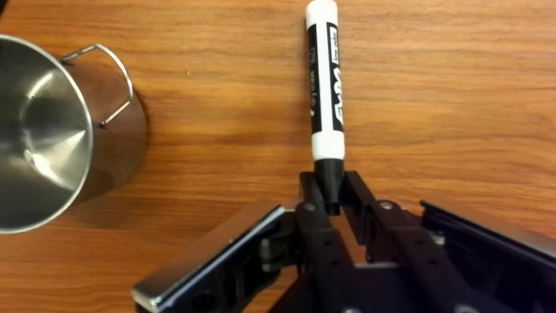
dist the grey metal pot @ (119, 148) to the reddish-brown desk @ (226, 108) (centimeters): 7.2
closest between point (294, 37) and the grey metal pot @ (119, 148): grey metal pot @ (119, 148)
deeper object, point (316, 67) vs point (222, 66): point (222, 66)
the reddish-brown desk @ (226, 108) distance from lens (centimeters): 21.9
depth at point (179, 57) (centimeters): 21.6
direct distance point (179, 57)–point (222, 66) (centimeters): 3.0
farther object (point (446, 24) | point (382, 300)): point (446, 24)
